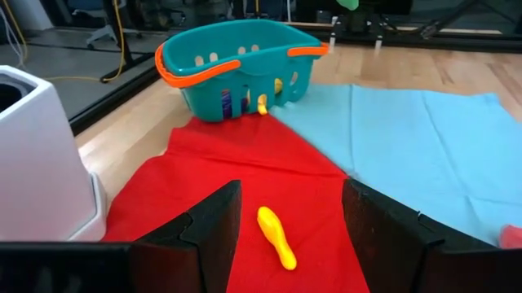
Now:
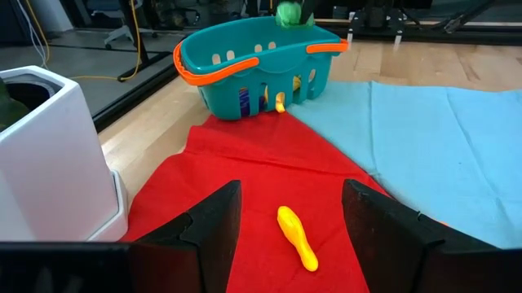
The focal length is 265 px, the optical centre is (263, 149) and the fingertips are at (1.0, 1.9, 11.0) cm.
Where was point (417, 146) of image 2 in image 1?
[393, 147]
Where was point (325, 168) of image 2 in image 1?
[305, 169]
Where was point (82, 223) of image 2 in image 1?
[58, 226]
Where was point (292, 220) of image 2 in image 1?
[271, 220]
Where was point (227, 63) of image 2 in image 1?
[209, 65]
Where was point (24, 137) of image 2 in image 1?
out of view
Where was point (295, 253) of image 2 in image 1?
[274, 252]
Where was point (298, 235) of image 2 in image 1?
[277, 235]
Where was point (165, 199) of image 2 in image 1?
[144, 202]
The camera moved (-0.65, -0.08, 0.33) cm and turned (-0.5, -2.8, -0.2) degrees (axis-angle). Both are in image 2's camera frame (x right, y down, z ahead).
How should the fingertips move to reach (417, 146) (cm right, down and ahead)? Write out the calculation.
Same point in image 1: (393, 147)
Lens distortion: small
With the camera's turn undone = (393, 147) rotated by (0.5, 2.8, 0.2) degrees = (409, 145)
Disparity in x = 409 − 417 = -8 px, too small to triangulate
Depth ≈ 31.0 cm
Right of the camera = (x − centre x) × depth / focal length = (417 − 263) × 31.0 / 265 = 18.0 cm
Down from the camera = (y − centre y) × depth / focal length = (146 − 149) × 31.0 / 265 = -0.4 cm
Offset = (right, down, depth) − fingertips = (18.0, -0.4, 31.0) − (1.0, 1.9, 11.0) = (17.0, -2.3, 20.0) cm
Is that point where the fingertips would close? no
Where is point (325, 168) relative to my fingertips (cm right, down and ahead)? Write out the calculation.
Same point in image 1: (305, 169)
Lens distortion: small
With the camera's turn undone = (305, 169) rotated by (0.5, 2.8, 0.2) degrees = (318, 167)
Disparity in x = 318 − 325 = -7 px, too small to triangulate
Depth ≈ 28.9 cm
Right of the camera = (x − centre x) × depth / focal length = (325 − 263) × 28.9 / 265 = 6.8 cm
Down from the camera = (y − centre y) × depth / focal length = (168 − 149) × 28.9 / 265 = 2.1 cm
Offset = (right, down, depth) − fingertips = (6.8, 2.1, 28.9) − (1.0, 1.9, 11.0) = (5.8, 0.2, 17.9) cm
Is that point where the fingertips would close? no
